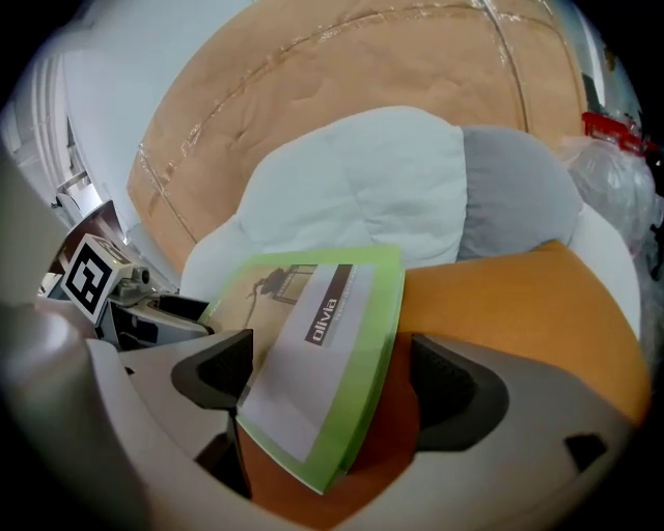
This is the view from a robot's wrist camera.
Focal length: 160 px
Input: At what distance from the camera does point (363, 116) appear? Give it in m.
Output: 0.210 meters.
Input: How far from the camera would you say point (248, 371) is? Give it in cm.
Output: 9.4 centimeters.
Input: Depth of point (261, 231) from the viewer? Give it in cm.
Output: 26.1 centimeters.
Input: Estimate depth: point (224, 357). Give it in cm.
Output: 6.9 centimeters.
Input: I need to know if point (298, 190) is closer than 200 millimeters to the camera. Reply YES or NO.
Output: NO.
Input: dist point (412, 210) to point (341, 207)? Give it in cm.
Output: 10.5 centimeters.
